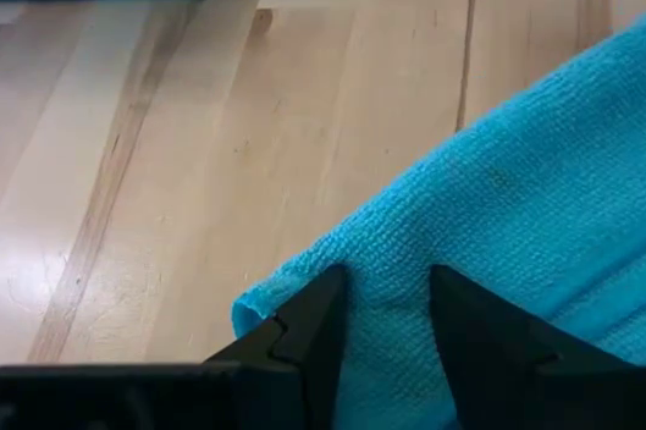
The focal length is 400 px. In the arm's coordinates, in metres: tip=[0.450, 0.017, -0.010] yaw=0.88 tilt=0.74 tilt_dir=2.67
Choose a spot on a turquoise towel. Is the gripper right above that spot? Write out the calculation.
Turquoise towel: at (573, 202)
Where the gripper would land: (389, 283)
Offset right in the picture ≈ 0.049 m
Offset up in the picture ≈ 0.019 m
Picture right, in the arm's axes = (cos(yaw), sin(yaw)) = (cos(0.88), sin(0.88)) = (0.637, 0.771)
Picture up, in the arm's axes = (-sin(yaw), cos(yaw)) = (-0.771, 0.637)
Move = offset right × picture right + offset up × picture up = 0.049 × (0.637, 0.771) + 0.019 × (-0.771, 0.637) = (0.017, 0.050) m
Target = tip + move = (0.450, 0.017) + (0.017, 0.050) = (0.467, 0.067) m
Distance to move = √(0.017² + 0.050²) = 0.053 m
Lined up (within 0.02 m)? 0.053 ≥ 0.02, so no
